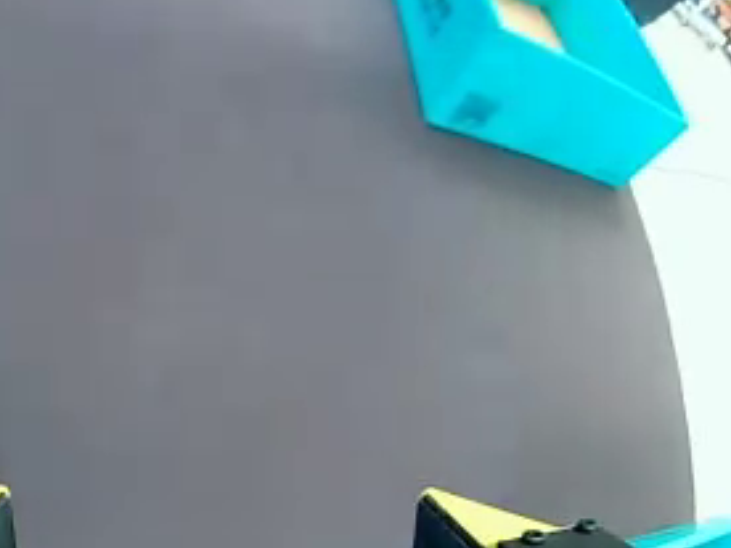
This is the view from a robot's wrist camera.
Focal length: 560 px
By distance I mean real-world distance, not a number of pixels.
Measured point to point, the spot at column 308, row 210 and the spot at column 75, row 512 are 28.4 centimeters apart.
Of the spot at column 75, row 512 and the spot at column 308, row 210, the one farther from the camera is the spot at column 308, row 210.
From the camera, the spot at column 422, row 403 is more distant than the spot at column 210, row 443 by 8.0 centimeters.
